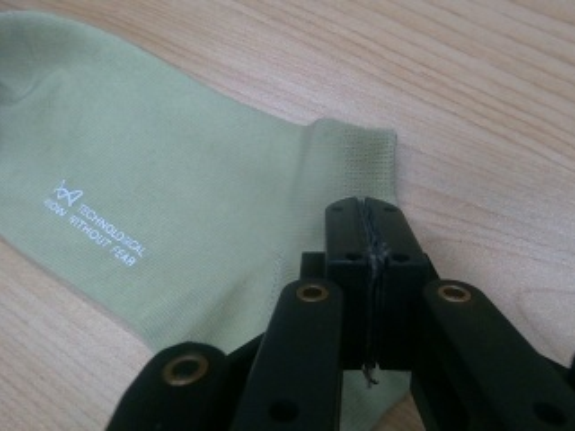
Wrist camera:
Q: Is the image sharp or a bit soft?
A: A bit soft
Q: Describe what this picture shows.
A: A black gripper is positioned over the cuff of a pale green sock with white printed text, lying on a light wood-grain surface.
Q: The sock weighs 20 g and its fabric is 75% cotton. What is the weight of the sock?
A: 20 g
Q: what is the distance from camera to the spot at 405,65 minus the distance to the spot at 191,334
A: 2.8 cm.
Q: How far does the camera sit from the spot at 433,297?
A: 6.8 cm.
Q: The sock at 164,180 is how far from the camera?
A: 13.0 cm.
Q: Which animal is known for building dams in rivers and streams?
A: The beaver
